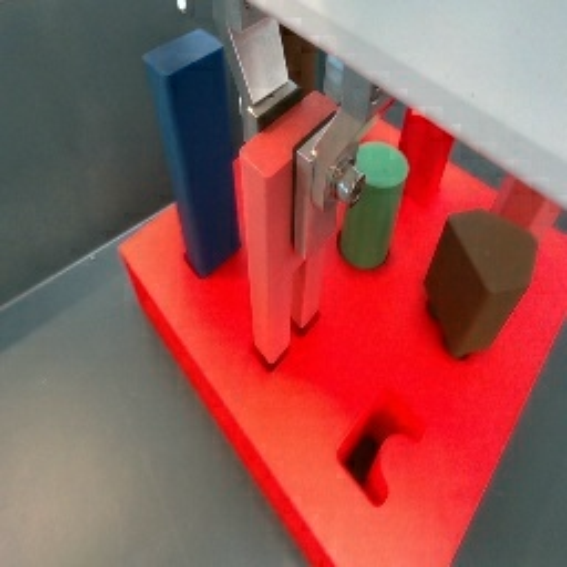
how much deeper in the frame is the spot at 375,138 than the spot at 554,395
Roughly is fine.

approximately 6 centimeters

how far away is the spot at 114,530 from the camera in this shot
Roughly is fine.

approximately 20 centimeters

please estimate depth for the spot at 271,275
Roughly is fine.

approximately 15 centimeters

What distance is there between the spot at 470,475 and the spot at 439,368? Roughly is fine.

approximately 4 centimeters

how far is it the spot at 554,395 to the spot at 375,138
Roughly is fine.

approximately 20 centimeters

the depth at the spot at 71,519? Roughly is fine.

approximately 20 centimeters

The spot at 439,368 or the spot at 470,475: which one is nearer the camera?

the spot at 470,475

